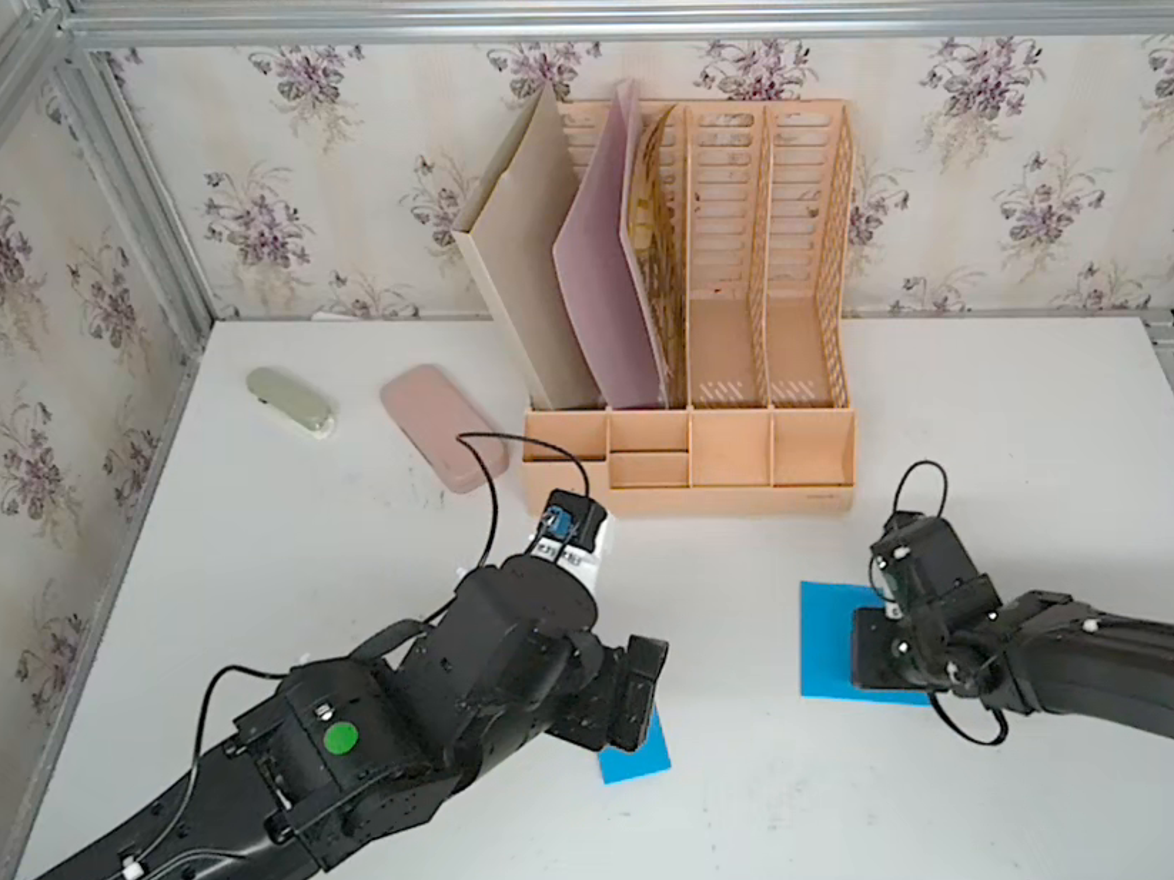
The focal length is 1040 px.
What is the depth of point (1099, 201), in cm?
117.3
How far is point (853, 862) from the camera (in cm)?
84.1
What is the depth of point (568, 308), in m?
0.931
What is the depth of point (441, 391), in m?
1.143
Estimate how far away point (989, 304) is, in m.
1.265
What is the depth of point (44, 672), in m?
0.965
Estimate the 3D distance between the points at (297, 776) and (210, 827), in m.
0.039
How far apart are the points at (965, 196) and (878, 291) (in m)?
0.157
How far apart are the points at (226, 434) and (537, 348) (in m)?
0.391
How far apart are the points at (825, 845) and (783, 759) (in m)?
0.077
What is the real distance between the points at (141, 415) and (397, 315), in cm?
30.1
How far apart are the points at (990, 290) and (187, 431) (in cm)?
93.1
